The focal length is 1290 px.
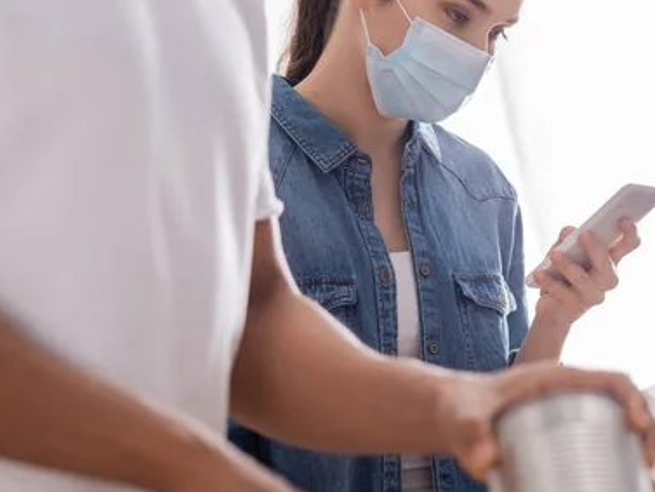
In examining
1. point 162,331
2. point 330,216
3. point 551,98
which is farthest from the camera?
point 551,98

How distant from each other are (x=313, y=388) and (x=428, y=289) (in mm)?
694

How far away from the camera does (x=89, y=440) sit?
60cm

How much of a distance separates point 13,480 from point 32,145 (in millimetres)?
181

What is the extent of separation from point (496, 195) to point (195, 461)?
119cm

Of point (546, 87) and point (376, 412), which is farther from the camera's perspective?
point (546, 87)

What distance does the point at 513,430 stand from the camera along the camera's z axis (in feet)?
2.21

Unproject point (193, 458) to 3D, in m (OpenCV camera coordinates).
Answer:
(-0.06, 0.10, 0.61)

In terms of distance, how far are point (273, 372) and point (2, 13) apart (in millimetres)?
342

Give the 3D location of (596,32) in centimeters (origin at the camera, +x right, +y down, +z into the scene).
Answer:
(57, -45, 276)

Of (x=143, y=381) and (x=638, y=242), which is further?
(x=638, y=242)

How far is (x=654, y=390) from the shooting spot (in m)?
1.76

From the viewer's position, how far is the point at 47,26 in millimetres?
701

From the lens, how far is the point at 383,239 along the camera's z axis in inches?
62.4

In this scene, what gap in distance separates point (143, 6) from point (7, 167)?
139mm

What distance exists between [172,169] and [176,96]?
1.8 inches

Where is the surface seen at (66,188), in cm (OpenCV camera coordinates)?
(-14, -3, 70)

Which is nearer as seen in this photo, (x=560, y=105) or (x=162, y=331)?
(x=162, y=331)

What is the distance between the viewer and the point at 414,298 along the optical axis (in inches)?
61.8

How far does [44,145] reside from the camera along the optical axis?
0.70m

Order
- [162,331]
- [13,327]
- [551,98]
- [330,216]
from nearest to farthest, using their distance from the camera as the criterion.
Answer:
[13,327]
[162,331]
[330,216]
[551,98]

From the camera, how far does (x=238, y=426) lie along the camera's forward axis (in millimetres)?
1460

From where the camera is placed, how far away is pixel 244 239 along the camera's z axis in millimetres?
842
